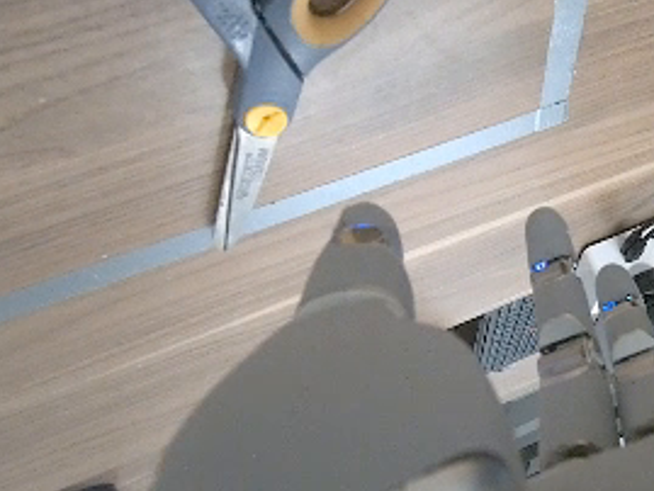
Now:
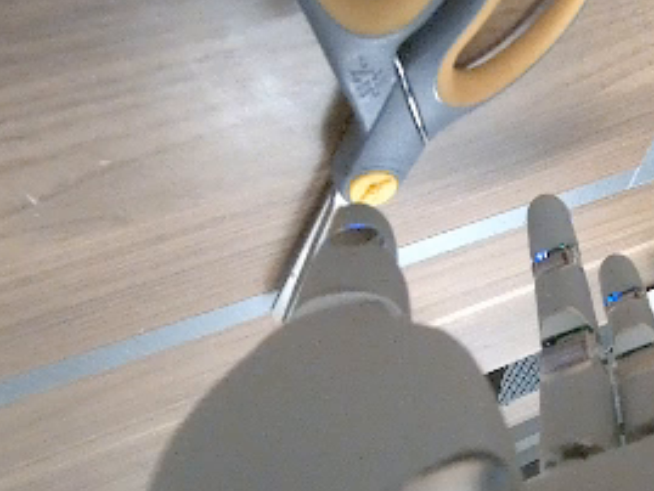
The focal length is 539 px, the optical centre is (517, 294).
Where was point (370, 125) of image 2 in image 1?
[247, 62]
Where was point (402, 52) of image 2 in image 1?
[255, 0]
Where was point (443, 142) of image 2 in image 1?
[327, 81]
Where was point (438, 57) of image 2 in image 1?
[288, 4]
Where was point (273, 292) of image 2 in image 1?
[213, 225]
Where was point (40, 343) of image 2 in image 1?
[21, 264]
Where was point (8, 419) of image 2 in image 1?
[7, 337]
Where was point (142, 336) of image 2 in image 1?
[107, 262]
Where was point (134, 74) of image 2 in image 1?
[51, 25]
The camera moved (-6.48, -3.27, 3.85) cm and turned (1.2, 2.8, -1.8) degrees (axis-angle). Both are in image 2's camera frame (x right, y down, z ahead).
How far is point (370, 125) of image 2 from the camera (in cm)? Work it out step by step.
Same point in image 1: (247, 62)
Lens distortion: small, but non-square pixels can throw off triangulation
Depth ≈ 15.9 cm
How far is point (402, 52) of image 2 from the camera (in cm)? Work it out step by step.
Same point in image 1: (255, 0)
Lens distortion: small, but non-square pixels can throw off triangulation
Depth ≈ 14.7 cm
